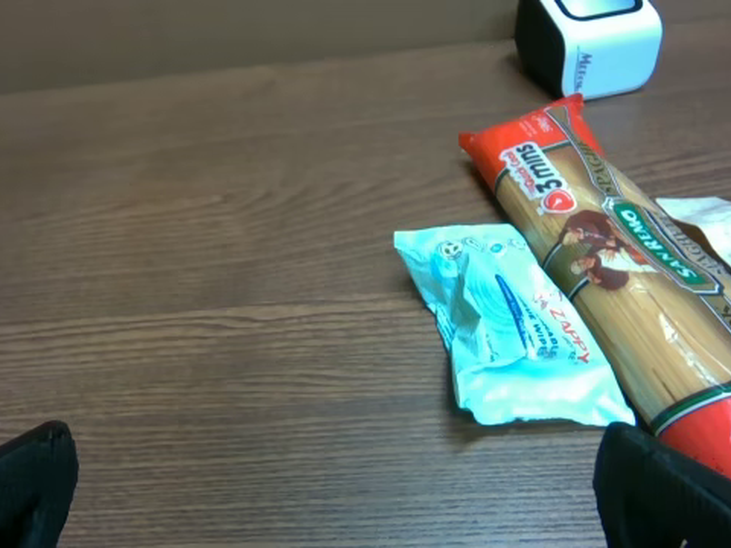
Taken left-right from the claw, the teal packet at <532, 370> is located 10 cm right.
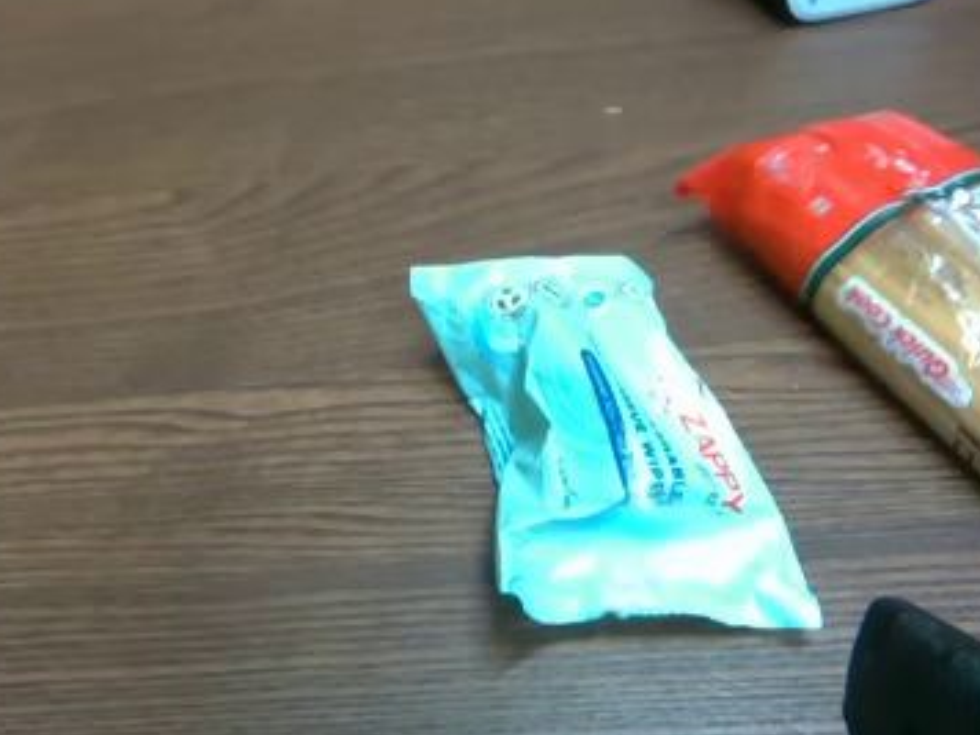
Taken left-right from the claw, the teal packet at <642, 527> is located 7 cm right.
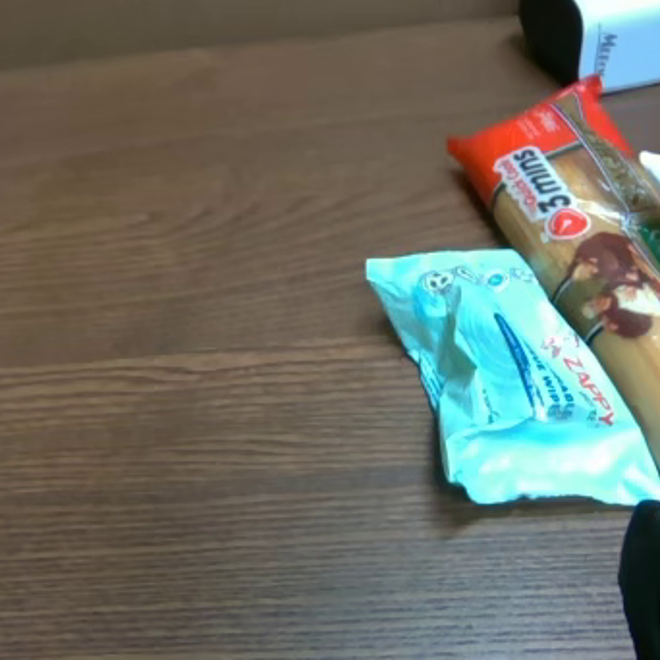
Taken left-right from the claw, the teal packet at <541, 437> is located 10 cm right.
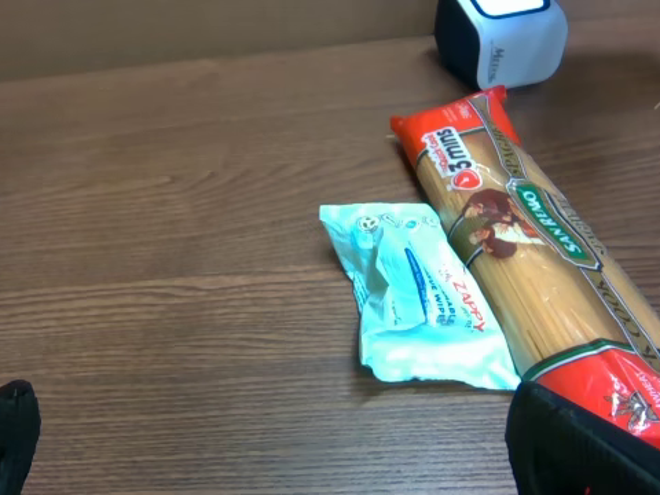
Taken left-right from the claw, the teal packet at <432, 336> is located 9 cm right.
